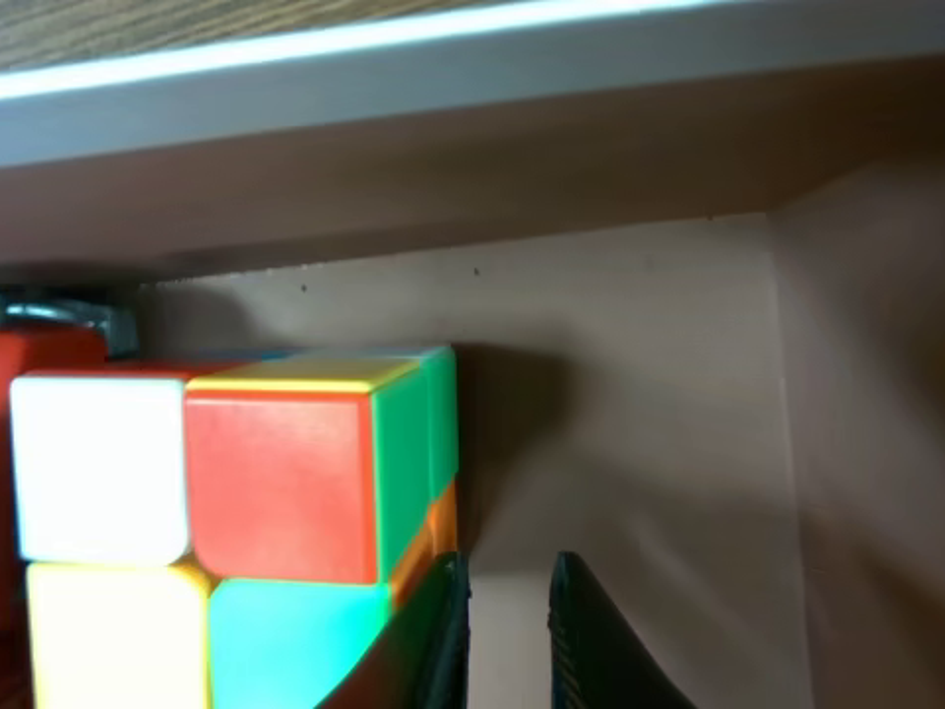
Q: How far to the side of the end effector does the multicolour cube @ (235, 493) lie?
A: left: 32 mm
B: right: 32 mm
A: A
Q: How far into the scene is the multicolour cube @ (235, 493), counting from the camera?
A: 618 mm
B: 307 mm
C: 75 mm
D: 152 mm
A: C
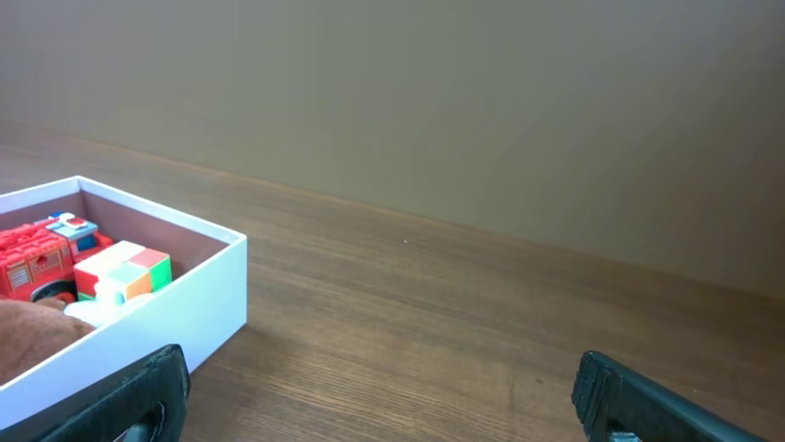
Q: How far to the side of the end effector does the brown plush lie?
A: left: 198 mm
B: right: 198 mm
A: A
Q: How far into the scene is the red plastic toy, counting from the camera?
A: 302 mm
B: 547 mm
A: A
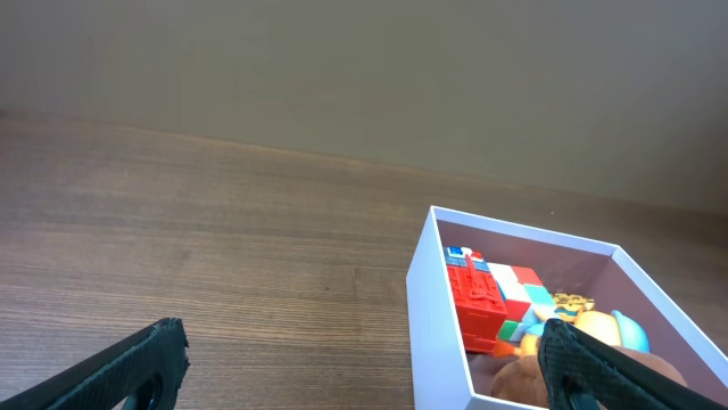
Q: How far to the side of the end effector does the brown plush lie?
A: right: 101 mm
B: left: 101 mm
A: A
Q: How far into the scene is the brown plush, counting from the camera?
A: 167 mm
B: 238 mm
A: B
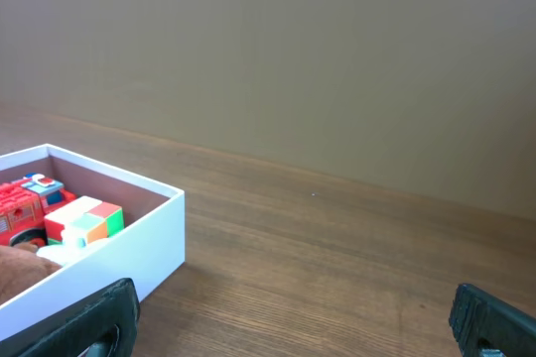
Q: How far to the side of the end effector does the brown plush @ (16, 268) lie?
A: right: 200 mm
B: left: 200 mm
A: B
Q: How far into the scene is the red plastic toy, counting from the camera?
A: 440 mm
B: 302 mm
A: B
